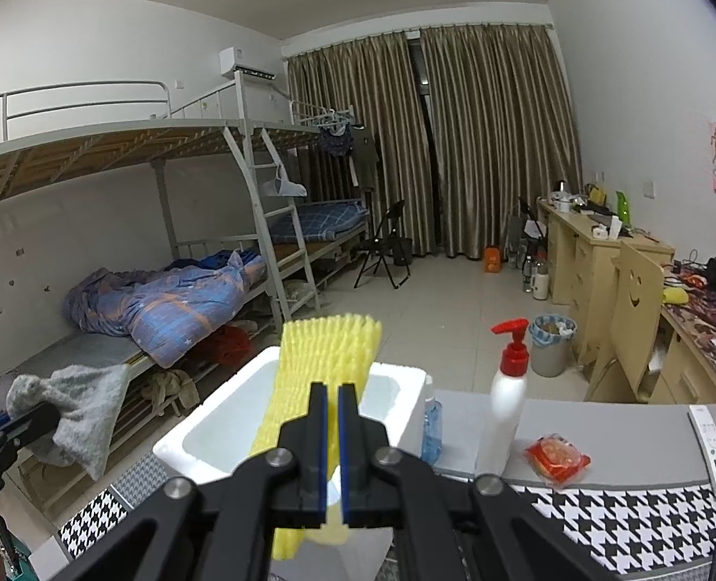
What's nearer the camera in this picture, the spot at <199, 440> or the spot at <210, 58>?
[1] the spot at <210, 58> [2] the spot at <199, 440>
[2]
From where the camera is, is the spot at <324, 366> the more distant one compared to the spot at <485, 77>?
[1] Yes [2] No
[2]
Checking: how far is the spot at <173, 278> from my camera right now?
[1] 5.0 feet [2] 3.1 feet
[1]
I'd like to know which is nearer the camera: the spot at <400, 480> or the spot at <369, 286>.
[1] the spot at <369, 286> [2] the spot at <400, 480>
[2]
Not the pixel distance, the real one: how far is the spot at <324, 366> from the spot at <210, 58>?
[1] 11.8 feet [2] 7.9 feet
[1]
